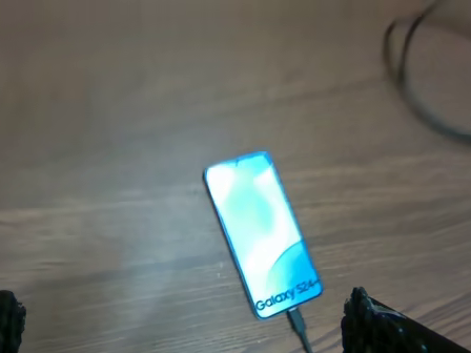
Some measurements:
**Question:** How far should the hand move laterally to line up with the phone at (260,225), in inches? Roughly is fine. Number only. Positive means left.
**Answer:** -3

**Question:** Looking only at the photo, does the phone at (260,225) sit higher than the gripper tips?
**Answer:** yes

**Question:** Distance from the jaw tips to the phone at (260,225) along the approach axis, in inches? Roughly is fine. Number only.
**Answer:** 9

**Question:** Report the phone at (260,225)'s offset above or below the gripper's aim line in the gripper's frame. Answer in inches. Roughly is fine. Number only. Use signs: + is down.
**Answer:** 4

